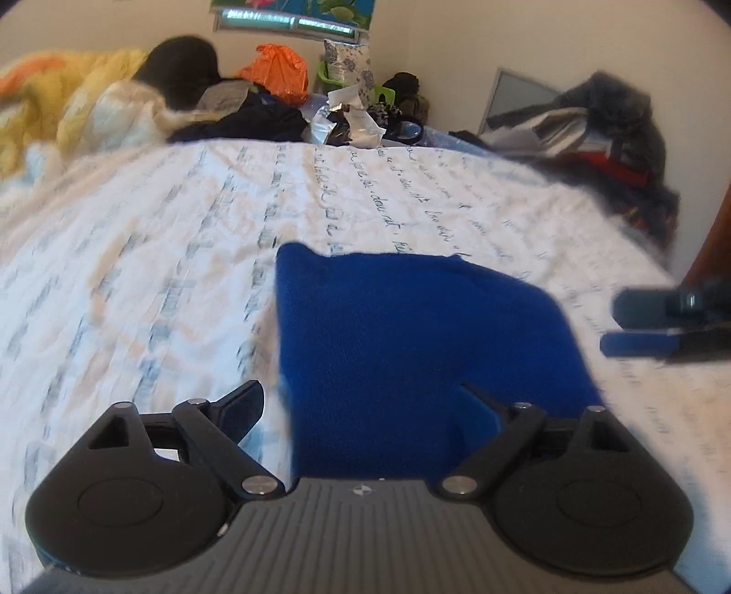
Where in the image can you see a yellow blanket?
(69, 92)

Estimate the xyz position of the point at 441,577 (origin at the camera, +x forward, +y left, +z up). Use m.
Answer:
(0.037, -0.012, -0.040)

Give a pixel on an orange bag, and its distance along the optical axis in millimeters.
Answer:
(274, 73), 1140 millimeters

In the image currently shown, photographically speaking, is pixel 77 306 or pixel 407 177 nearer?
pixel 77 306

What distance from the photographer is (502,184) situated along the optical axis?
2.058ft

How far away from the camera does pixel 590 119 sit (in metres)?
1.21

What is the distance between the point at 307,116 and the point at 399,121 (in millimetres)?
321

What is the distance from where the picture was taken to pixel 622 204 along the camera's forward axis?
1.28 metres

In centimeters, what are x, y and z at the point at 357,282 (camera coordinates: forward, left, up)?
(25.0, 0.2, 1.6)

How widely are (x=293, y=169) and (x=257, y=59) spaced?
111.0 centimetres

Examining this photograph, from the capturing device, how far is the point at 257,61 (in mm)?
1114

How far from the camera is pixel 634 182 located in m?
1.19

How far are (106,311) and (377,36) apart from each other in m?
2.78

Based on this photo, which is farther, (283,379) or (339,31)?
(339,31)

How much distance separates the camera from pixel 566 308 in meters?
0.31

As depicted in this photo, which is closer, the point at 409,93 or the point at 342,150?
the point at 342,150

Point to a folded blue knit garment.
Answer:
(411, 343)

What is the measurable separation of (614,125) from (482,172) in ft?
4.08

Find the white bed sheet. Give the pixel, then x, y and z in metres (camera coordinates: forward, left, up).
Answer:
[137,274], at (0.236, 0.183, 0.025)

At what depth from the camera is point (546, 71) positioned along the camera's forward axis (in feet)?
5.16

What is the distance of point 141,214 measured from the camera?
0.31 meters
